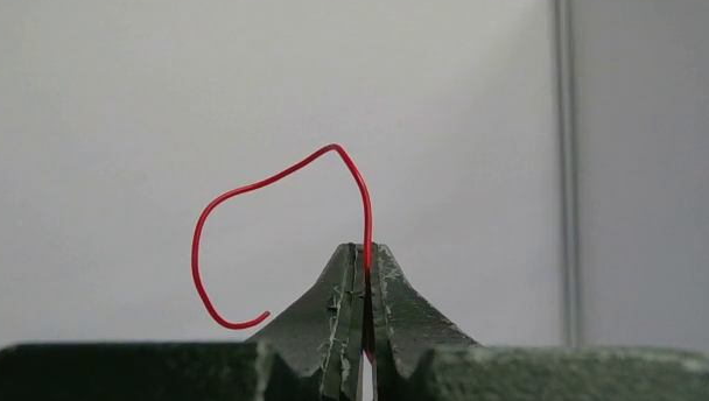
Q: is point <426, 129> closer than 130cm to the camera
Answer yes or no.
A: Yes.
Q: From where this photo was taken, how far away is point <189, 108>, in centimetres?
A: Approximately 58.4cm.
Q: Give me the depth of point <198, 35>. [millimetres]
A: Approximately 579mm.
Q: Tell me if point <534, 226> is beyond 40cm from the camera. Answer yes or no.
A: Yes.
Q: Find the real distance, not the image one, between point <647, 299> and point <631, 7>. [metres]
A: Approximately 0.496m.
